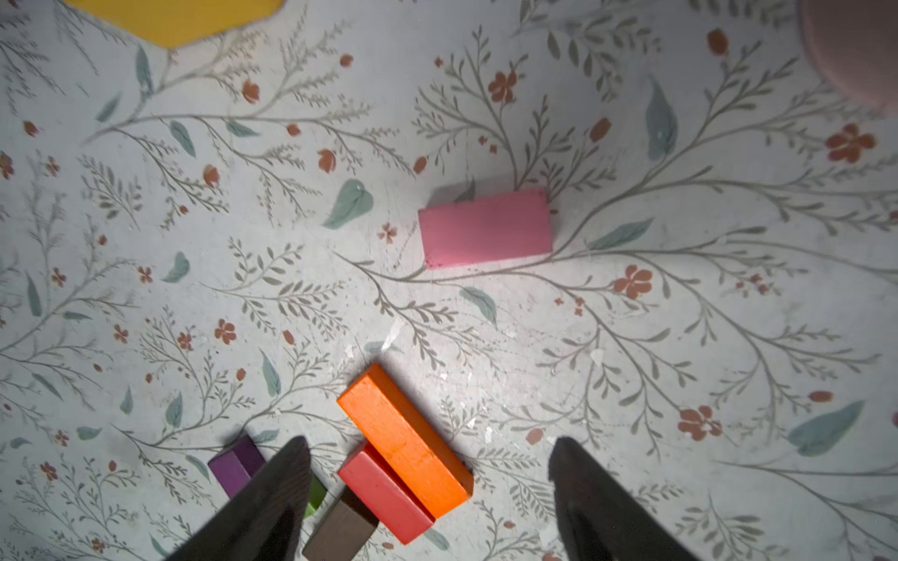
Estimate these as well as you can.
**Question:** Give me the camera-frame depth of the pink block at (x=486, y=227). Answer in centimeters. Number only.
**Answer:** 14.7

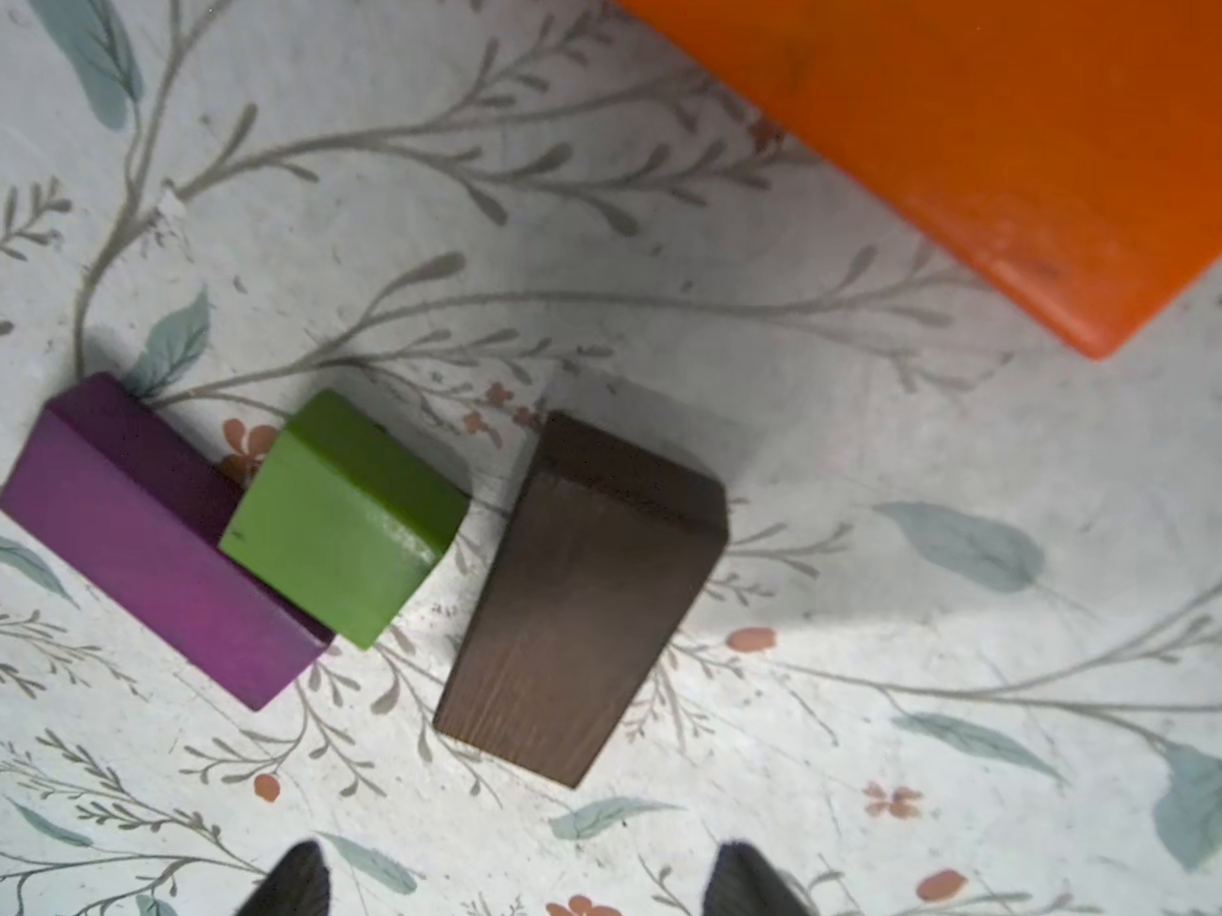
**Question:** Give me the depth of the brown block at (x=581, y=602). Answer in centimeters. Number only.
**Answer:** 10.4

